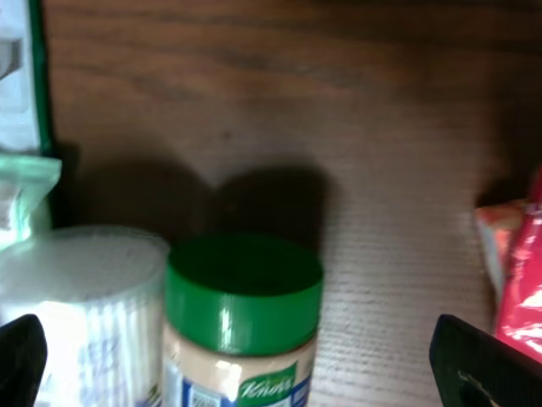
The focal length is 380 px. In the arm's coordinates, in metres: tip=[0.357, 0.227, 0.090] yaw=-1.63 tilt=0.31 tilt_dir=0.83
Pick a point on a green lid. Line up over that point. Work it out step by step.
Green lid: pixel (245, 277)
Where the gripper would land: (266, 274)
Error right in the picture: about -0.007 m
Error up in the picture: about -0.001 m
Picture right, in the arm's axes = (cos(yaw), sin(yaw)) = (cos(-1.63), sin(-1.63)) = (-0.059, -0.998)
Picture up, in the arm's axes = (-sin(yaw), cos(yaw)) = (0.998, -0.059)
Move = error right * picture right + error up * picture up = -0.007 * (-0.059, -0.998) + (-0.001) * (0.998, -0.059) = (-0.001, 0.007) m
New position = tip + move = (0.357, 0.227) + (-0.001, 0.007) = (0.356, 0.234) m
Length of the move = sqrt((-0.001)^2 + 0.007^2) = 0.007 m
Already lined up (within 0.02 m)? 0.007 < 0.02, so yes
